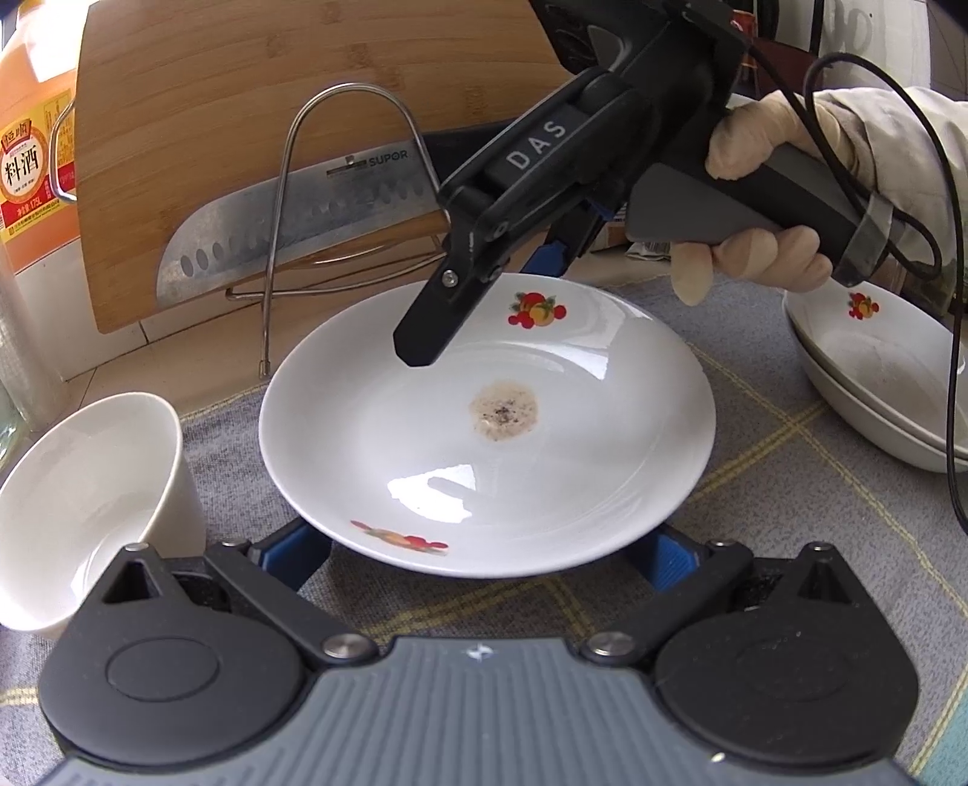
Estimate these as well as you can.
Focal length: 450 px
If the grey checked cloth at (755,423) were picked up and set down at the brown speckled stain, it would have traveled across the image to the left.
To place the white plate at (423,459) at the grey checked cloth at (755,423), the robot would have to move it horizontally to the right in the image.
